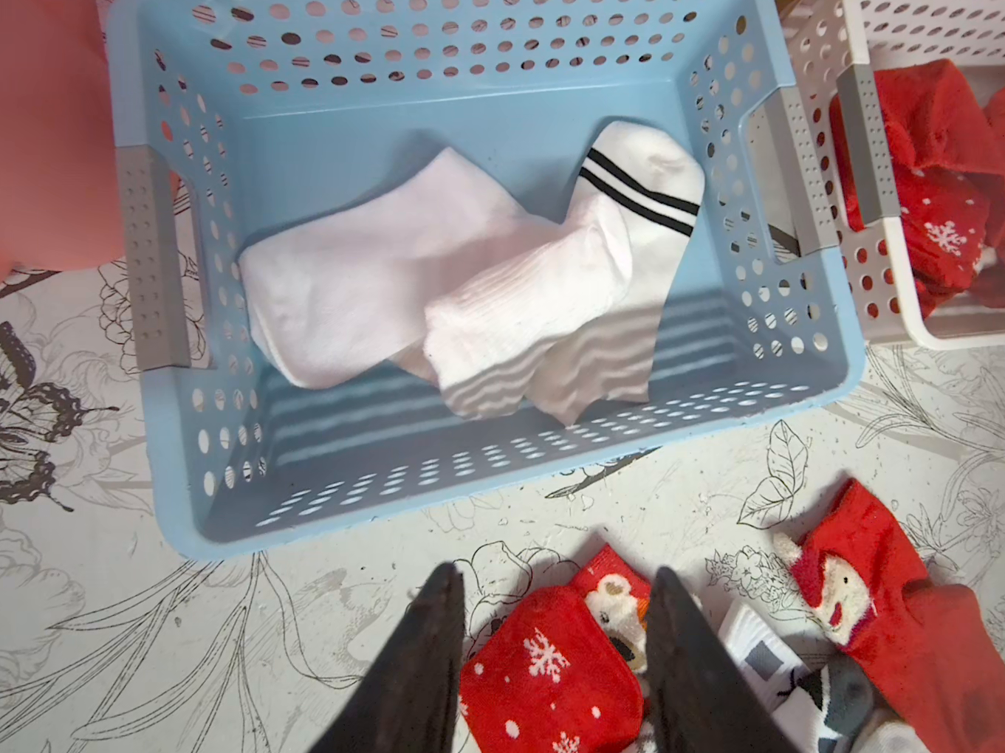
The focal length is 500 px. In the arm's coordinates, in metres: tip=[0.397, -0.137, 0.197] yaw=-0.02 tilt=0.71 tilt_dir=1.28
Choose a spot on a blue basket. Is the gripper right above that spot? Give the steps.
Blue basket: pixel (294, 86)
Going straight down, the gripper lands at: (483, 485)
Gap right in the image ~ -0.105 m
Gap up in the image ~ 0.193 m
Image right, in the arm's axes = (cos(yaw), sin(yaw)) = (cos(-0.02), sin(-0.02)) = (1.000, -0.020)
Image up, in the arm's axes = (-sin(yaw), cos(yaw)) = (0.020, 1.000)
Move = gap right * image right + gap up * image up = -0.105 * (1.000, -0.020) + 0.193 * (0.020, 1.000) = (-0.101, 0.195) m
Goal = tip + move = (0.397, -0.137) + (-0.101, 0.195) = (0.296, 0.058) m
Length of the move = sqrt((-0.101)**2 + 0.195**2) = 0.220 m
Lined up (within 0.02 m)? 0.220 >= 0.02, so no
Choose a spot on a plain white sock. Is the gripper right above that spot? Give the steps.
Plain white sock: pixel (342, 280)
Going straight down, the gripper lands at: (483, 485)
Gap right in the image ~ -0.076 m
Gap up in the image ~ 0.099 m
Image right, in the arm's axes = (cos(yaw), sin(yaw)) = (cos(-0.02), sin(-0.02)) = (1.000, -0.020)
Image up, in the arm's axes = (-sin(yaw), cos(yaw)) = (0.020, 1.000)
Move = gap right * image right + gap up * image up = -0.076 * (1.000, -0.020) + 0.099 * (0.020, 1.000) = (-0.074, 0.101) m
Goal = tip + move = (0.397, -0.137) + (-0.074, 0.101) = (0.323, -0.036) m
Length of the move = sqrt((-0.074)**2 + 0.101**2) = 0.125 m
Lined up (within 0.02 m)? 0.125 >= 0.02, so no
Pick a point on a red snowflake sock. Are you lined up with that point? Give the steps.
Red snowflake sock: pixel (549, 689)
Going straight down, the gripper lands at: (483, 485)
Gap right in the image ~ 0.032 m
Gap up in the image ~ -0.086 m
Image right, in the arm's axes = (cos(yaw), sin(yaw)) = (cos(-0.02), sin(-0.02)) = (1.000, -0.020)
Image up, in the arm's axes = (-sin(yaw), cos(yaw)) = (0.020, 1.000)
Move = gap right * image right + gap up * image up = 0.032 * (1.000, -0.020) + (-0.086) * (0.020, 1.000) = (0.030, -0.087) m
Goal = tip + move = (0.397, -0.137) + (0.030, -0.087) = (0.427, -0.224) m
Length of the move = sqrt(0.030**2 + (-0.087)**2) = 0.092 m
Lined up (within 0.02 m)? 0.092 >= 0.02, so no
